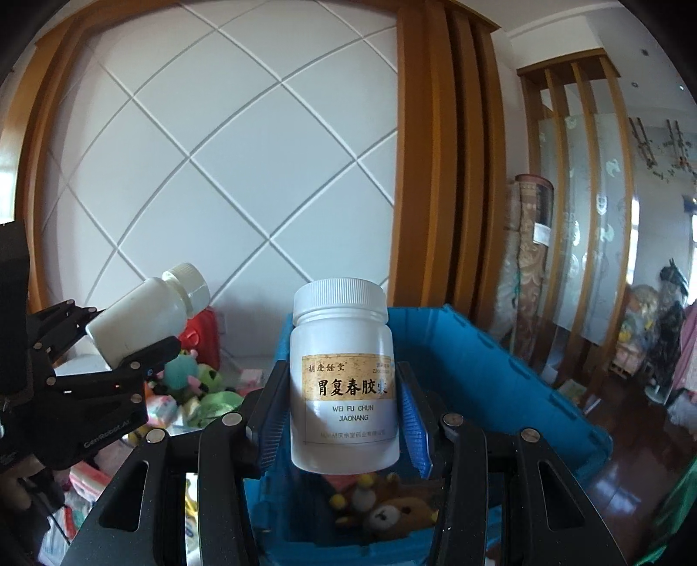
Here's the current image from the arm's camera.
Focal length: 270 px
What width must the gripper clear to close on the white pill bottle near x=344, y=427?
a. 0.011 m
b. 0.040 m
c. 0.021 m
b
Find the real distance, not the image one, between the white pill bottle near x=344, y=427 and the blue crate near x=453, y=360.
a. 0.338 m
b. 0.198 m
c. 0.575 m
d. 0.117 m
c
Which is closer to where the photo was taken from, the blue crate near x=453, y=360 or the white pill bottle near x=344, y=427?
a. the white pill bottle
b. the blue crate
a
